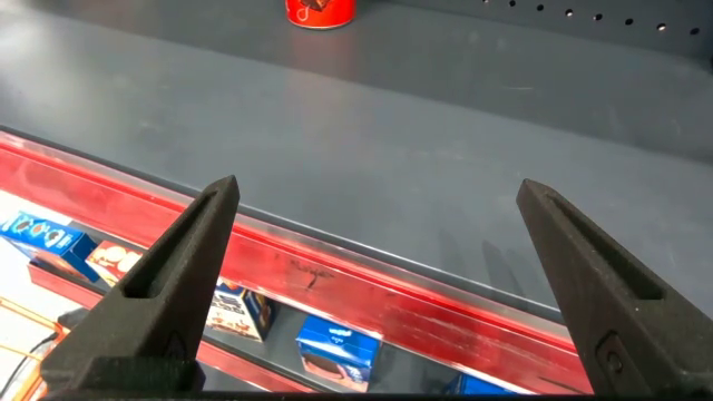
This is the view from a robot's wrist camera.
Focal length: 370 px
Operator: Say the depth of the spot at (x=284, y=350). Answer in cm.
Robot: 51.3
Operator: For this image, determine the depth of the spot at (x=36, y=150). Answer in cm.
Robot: 20.0
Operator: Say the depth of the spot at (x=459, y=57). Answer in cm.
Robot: 27.6
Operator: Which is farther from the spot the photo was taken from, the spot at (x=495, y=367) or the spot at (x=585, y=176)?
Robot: spot at (x=585, y=176)
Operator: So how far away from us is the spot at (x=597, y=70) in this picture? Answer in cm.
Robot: 26.8
